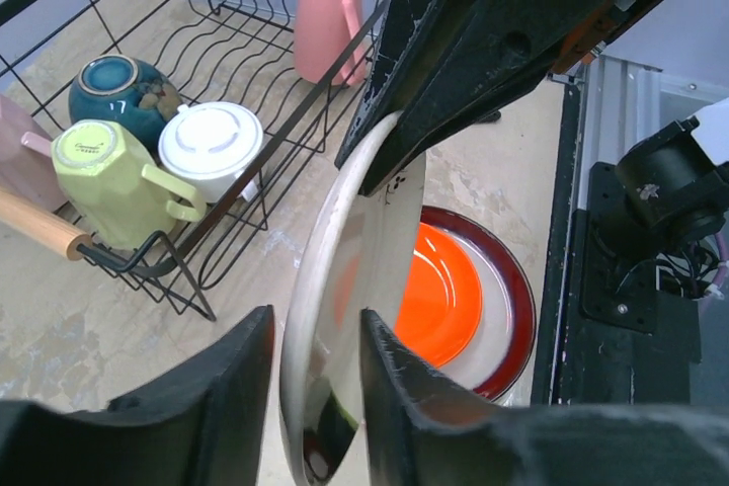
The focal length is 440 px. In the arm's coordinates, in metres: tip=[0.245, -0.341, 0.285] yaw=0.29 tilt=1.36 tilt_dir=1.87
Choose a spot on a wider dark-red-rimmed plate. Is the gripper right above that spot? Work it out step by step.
Wider dark-red-rimmed plate: at (485, 369)
Where the gripper would land: (316, 316)
Gap right in the picture ≈ 0.129 m
Gap up in the picture ≈ 0.043 m (measured parallel to the ground, though from here the point appears below the landing spot)
Picture right, in the arm's axes = (cos(yaw), sin(yaw)) = (cos(0.29), sin(0.29)) = (0.958, 0.286)
Picture up, in the arm's axes = (-sin(yaw), cos(yaw)) = (-0.286, 0.958)
Move = gap right × picture right + gap up × picture up = 0.129 × (0.958, 0.286) + 0.043 × (-0.286, 0.958) = (0.111, 0.078) m
New position = tip + move = (0.245, -0.341) + (0.111, 0.078) = (0.356, -0.263) m
Length of the move = √(0.111² + 0.078²) = 0.136 m
Lined up (within 0.02 m)? 0.136 ≥ 0.02, so no
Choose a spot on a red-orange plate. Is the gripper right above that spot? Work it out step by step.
Red-orange plate: at (440, 309)
Where the gripper would land: (316, 316)
Gap right in the picture ≈ 0.094 m
Gap up in the picture ≈ 0.093 m
Picture right, in the arm's axes = (cos(yaw), sin(yaw)) = (cos(0.29), sin(0.29)) = (0.958, 0.286)
Picture up, in the arm's axes = (-sin(yaw), cos(yaw)) = (-0.286, 0.958)
Move = gap right × picture right + gap up × picture up = 0.094 × (0.958, 0.286) + 0.093 × (-0.286, 0.958) = (0.063, 0.116) m
New position = tip + move = (0.245, -0.341) + (0.063, 0.116) = (0.308, -0.225) m
Length of the move = √(0.063² + 0.116²) = 0.132 m
Lined up (within 0.02 m)? 0.132 ≥ 0.02, so no
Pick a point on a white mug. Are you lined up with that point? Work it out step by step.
White mug: at (211, 139)
Where the gripper would land: (316, 316)
Gap right in the picture ≈ -0.123 m
Gap up in the picture ≈ 0.253 m
Picture right, in the arm's axes = (cos(yaw), sin(yaw)) = (cos(0.29), sin(0.29)) = (0.958, 0.286)
Picture up, in the arm's axes = (-sin(yaw), cos(yaw)) = (-0.286, 0.958)
Move = gap right × picture right + gap up × picture up = -0.123 × (0.958, 0.286) + 0.253 × (-0.286, 0.958) = (-0.190, 0.207) m
New position = tip + move = (0.245, -0.341) + (-0.190, 0.207) = (0.055, -0.134) m
Length of the move = √((-0.190)² + 0.207²) = 0.281 m
Lined up (within 0.02 m)? 0.281 ≥ 0.02, so no
